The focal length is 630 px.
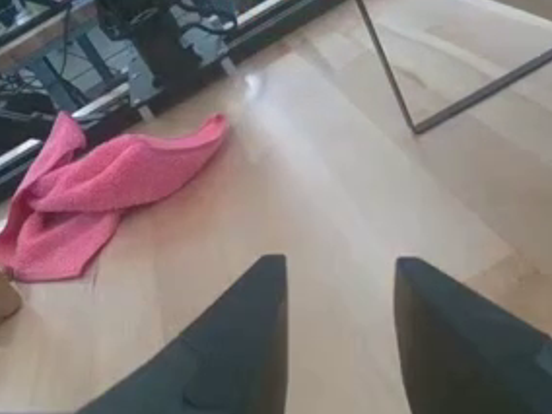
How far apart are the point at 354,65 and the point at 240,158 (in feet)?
0.48

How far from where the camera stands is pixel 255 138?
558 millimetres

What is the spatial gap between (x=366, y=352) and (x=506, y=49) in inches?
11.29

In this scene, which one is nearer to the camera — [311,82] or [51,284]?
[51,284]

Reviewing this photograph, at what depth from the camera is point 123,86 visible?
0.78 m

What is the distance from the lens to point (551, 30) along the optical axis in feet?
1.53

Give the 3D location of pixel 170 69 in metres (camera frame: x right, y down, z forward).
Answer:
(-0.121, -0.158, 0.725)

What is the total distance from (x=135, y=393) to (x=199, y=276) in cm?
36.6

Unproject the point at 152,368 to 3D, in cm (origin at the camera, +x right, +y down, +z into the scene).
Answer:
(-1.3, 1.7, 6.7)

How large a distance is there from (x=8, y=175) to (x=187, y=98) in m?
0.23

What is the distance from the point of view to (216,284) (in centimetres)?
40.5

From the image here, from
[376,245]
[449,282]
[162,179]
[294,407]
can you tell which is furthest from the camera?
[162,179]

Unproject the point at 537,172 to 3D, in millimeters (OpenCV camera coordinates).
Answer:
(144, -19, 344)

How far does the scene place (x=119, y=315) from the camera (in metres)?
0.43

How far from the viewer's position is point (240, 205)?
476 millimetres

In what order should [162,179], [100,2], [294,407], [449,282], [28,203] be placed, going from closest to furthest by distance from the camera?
[449,282]
[294,407]
[162,179]
[28,203]
[100,2]

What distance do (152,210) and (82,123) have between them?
261 mm

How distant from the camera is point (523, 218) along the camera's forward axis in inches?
12.63

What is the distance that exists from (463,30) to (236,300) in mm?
506

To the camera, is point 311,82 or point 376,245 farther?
point 311,82

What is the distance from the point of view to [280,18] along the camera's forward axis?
2.459 feet

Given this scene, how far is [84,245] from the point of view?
53.2cm

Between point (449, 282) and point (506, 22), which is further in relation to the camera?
point (506, 22)
